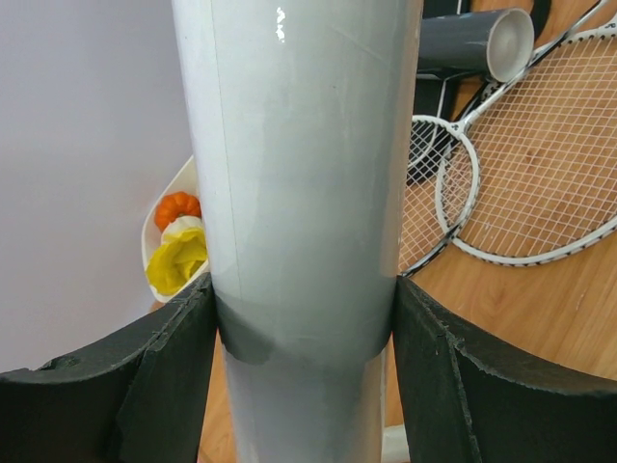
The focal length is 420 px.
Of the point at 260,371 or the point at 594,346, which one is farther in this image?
the point at 594,346

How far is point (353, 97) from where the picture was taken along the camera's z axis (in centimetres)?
9.1

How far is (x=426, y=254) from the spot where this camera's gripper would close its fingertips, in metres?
0.27

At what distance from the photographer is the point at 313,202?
98 mm

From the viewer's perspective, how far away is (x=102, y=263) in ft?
2.25

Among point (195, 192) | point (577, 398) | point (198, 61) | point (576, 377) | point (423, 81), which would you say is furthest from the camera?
point (195, 192)

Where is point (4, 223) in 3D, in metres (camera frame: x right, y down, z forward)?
(-0.439, -0.012, 0.597)

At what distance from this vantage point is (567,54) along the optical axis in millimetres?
404

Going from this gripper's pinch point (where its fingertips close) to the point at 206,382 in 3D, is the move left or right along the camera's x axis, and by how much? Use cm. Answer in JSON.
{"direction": "left", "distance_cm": 3.0}

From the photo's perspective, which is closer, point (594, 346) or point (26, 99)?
point (594, 346)

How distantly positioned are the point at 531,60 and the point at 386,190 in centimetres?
40.5

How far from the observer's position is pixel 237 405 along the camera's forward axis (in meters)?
0.14

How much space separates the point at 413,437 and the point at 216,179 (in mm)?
89

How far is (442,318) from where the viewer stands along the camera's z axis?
103 mm

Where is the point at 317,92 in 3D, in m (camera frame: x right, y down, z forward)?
(0.002, -0.030, 0.089)

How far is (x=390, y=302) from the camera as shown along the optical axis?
0.418 feet

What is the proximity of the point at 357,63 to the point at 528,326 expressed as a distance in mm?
289

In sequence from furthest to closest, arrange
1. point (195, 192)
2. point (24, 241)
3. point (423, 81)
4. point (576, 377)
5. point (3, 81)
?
1. point (195, 192)
2. point (24, 241)
3. point (3, 81)
4. point (423, 81)
5. point (576, 377)

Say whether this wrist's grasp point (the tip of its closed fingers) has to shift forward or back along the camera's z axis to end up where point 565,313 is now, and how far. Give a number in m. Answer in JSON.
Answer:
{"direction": "forward", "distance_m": 0.147}

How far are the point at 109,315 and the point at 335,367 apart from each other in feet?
2.28

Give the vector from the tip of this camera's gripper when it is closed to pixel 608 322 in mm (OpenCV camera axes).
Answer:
(203, 43, 127)

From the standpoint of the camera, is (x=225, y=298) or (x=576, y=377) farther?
(x=225, y=298)

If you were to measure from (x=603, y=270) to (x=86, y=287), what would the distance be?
0.70 meters

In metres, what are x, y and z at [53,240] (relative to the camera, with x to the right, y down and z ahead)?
(-0.393, 0.014, 0.639)

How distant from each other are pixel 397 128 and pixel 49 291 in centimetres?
70.6

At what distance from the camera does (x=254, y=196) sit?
3.92 inches

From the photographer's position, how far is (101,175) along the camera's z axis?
66.0 centimetres
